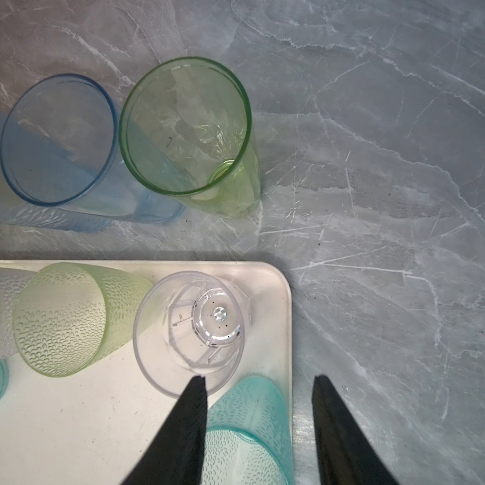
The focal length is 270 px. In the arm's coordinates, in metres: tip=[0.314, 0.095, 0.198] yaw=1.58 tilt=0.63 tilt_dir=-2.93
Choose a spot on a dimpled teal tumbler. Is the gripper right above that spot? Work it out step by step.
Dimpled teal tumbler: at (247, 425)
Where the gripper would land: (286, 317)
Error right in the picture: about -0.019 m
Error up in the picture: about -0.048 m
Picture right, in the arm's axes = (cos(yaw), sin(yaw)) = (cos(1.58), sin(1.58)) = (-0.009, 1.000)
Picture up, in the arm's axes = (-sin(yaw), cos(yaw)) = (-1.000, -0.009)
Move = error right * picture right + error up * picture up = -0.019 * (-0.009, 1.000) + (-0.048) * (-1.000, -0.009) = (0.048, -0.019) m
New position = tip + move = (0.314, 0.095) + (0.048, -0.019) = (0.362, 0.076) m
Distance to move = sqrt(0.048^2 + (-0.019)^2) = 0.052 m
Lined up (within 0.02 m)? 0.052 >= 0.02, so no
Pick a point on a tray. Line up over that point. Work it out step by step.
Tray: at (67, 430)
Where the gripper would land: (286, 317)
Error right in the picture: about -0.233 m
Error up in the picture: about -0.115 m
Picture right, in the arm's axes = (cos(yaw), sin(yaw)) = (cos(1.58), sin(1.58)) = (-0.009, 1.000)
Picture up, in the arm's axes = (-sin(yaw), cos(yaw)) = (-1.000, -0.009)
Move = error right * picture right + error up * picture up = -0.233 * (-0.009, 1.000) + (-0.115) * (-1.000, -0.009) = (0.117, -0.232) m
New position = tip + move = (0.314, 0.095) + (0.117, -0.232) = (0.431, -0.137) m
Distance to move = sqrt(0.117^2 + (-0.232)^2) = 0.260 m
Already lined up (within 0.02 m)? 0.260 >= 0.02, so no
